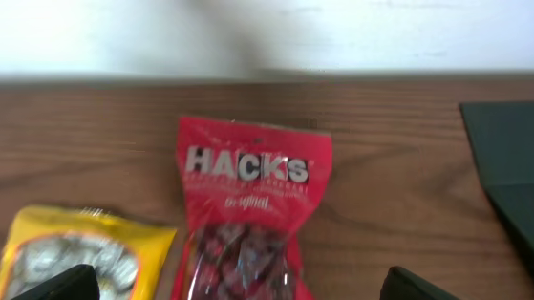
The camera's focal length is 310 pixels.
### Lateral offset, tool tip to the yellow cracker packet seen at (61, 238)? Report lengths in cm.
Left by 11 cm.

